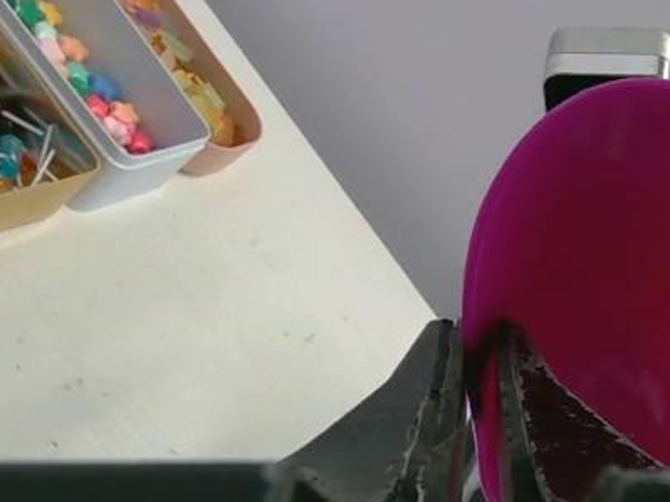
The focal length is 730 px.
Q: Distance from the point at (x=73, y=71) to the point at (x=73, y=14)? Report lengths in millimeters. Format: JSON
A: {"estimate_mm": 51}
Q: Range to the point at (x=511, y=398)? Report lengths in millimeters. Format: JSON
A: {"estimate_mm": 96}
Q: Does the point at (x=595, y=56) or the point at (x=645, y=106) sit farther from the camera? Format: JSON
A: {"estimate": "point at (x=595, y=56)"}
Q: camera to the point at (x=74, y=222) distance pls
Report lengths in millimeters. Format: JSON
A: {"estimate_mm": 526}
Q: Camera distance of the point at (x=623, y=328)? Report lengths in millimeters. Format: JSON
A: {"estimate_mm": 141}
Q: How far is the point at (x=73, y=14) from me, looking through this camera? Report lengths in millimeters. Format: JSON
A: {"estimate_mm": 599}
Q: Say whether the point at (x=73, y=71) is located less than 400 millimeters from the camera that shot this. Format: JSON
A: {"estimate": false}
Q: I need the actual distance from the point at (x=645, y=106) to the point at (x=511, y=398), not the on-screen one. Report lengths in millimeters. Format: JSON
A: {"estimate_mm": 66}
